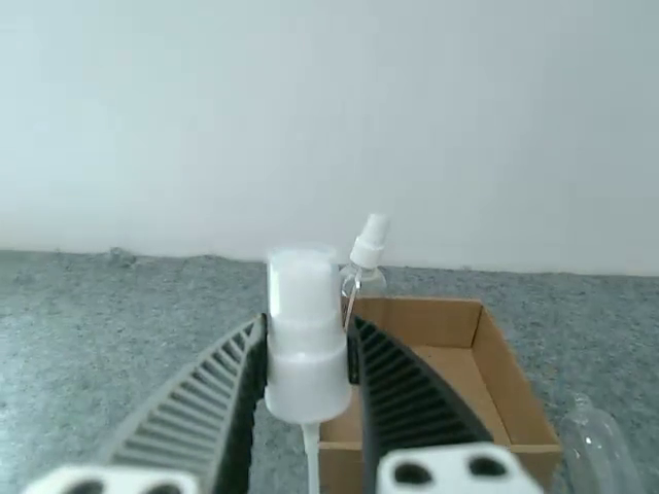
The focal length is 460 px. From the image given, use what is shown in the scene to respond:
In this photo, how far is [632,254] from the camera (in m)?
0.565

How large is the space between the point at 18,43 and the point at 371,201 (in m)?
0.398

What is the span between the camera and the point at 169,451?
0.079 metres

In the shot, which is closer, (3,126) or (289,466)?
(289,466)

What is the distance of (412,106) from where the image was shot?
1.596 feet

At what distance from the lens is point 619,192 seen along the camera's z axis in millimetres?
529

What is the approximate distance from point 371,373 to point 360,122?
0.423m

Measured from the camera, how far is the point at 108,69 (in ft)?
1.538

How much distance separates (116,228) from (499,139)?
1.493ft

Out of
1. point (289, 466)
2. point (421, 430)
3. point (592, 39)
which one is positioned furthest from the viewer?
point (592, 39)

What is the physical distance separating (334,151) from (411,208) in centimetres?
11.5

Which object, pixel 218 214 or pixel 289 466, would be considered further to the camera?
pixel 218 214

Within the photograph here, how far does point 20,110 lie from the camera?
0.484m

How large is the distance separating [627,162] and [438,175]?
20.4 centimetres

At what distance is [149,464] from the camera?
3.00 inches

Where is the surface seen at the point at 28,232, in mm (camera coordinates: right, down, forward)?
(-364, -22, 564)

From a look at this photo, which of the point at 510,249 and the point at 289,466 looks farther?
the point at 510,249

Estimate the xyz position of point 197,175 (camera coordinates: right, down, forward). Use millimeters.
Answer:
(-150, -85, 529)

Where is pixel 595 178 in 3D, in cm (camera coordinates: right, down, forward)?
(29.7, -8.0, 51.9)

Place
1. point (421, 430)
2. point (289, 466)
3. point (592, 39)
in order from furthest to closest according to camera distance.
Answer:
point (592, 39), point (289, 466), point (421, 430)

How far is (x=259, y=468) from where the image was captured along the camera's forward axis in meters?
0.300

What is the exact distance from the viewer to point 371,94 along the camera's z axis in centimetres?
48.0

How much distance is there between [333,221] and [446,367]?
22.3 cm
